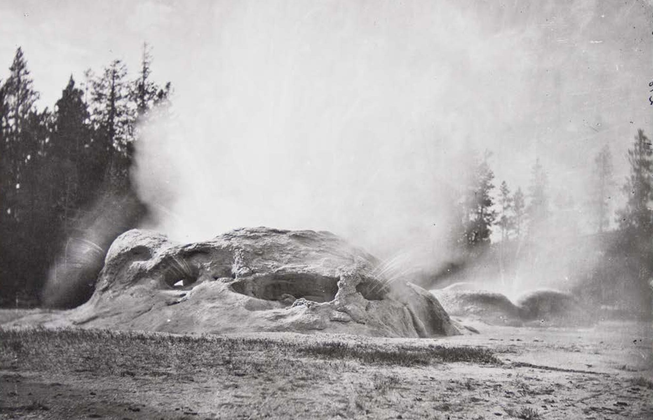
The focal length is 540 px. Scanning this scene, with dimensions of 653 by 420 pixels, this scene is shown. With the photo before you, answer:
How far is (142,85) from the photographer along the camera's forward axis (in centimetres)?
3797

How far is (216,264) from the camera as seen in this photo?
59.9ft

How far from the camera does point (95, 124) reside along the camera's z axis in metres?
36.7

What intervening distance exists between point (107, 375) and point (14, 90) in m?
16.2

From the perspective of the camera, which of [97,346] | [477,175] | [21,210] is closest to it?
[97,346]

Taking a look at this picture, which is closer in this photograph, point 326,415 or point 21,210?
point 326,415

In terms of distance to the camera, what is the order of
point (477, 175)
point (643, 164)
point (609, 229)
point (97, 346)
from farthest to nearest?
point (477, 175) → point (609, 229) → point (643, 164) → point (97, 346)

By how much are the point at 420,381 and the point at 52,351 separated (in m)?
5.85

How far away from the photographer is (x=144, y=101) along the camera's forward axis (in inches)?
1483

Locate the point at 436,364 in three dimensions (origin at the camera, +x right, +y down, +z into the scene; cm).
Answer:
(182, 255, 896)

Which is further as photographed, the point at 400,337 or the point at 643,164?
the point at 400,337

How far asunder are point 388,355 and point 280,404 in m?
3.94

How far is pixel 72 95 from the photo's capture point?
3244 cm

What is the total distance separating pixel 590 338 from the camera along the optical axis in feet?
54.1

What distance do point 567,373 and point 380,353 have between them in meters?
2.99

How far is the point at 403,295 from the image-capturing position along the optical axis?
19062 mm

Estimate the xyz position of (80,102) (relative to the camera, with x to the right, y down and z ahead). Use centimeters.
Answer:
(-1521, -661, 3356)

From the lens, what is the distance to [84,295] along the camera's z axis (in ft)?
93.0

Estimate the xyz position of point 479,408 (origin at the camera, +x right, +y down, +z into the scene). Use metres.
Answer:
(1.67, 2.17, 5.93)

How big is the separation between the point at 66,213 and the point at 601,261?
3224cm

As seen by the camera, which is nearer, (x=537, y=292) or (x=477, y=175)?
(x=537, y=292)

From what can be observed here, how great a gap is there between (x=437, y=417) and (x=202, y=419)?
2.32 m

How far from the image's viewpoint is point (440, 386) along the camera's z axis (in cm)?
693
